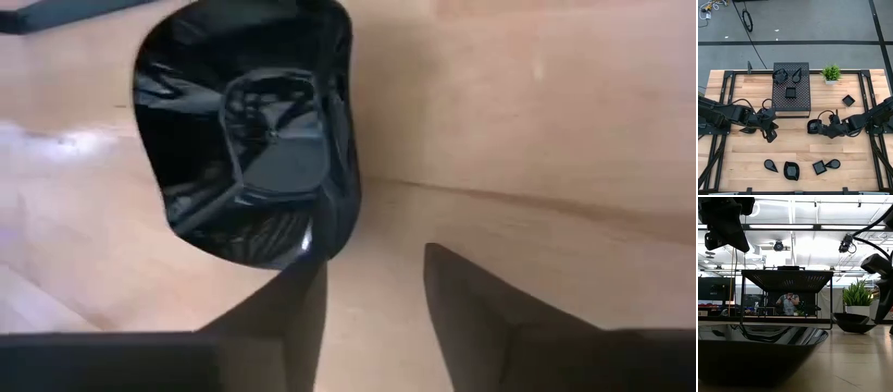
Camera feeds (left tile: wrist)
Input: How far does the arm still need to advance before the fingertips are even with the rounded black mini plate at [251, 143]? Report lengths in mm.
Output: 6 millimeters
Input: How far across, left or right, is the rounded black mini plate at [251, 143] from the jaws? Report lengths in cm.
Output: left 3.8 centimeters
